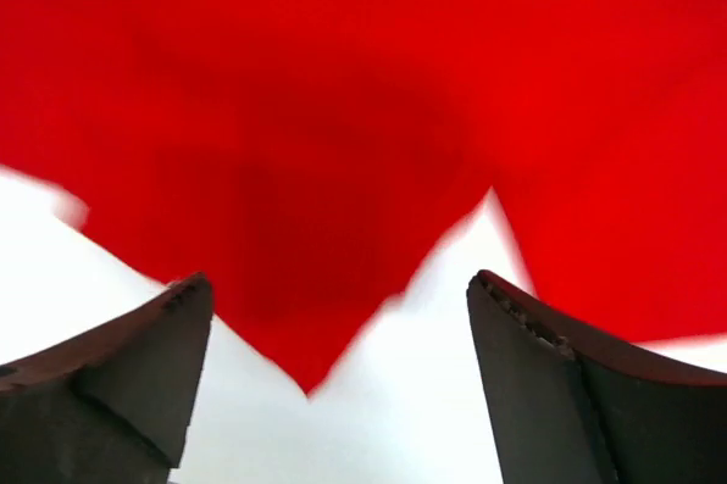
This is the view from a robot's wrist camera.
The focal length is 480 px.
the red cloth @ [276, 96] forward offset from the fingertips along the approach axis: 12 cm
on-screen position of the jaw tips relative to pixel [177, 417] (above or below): above
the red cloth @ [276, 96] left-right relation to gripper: left
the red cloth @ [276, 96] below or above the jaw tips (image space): above
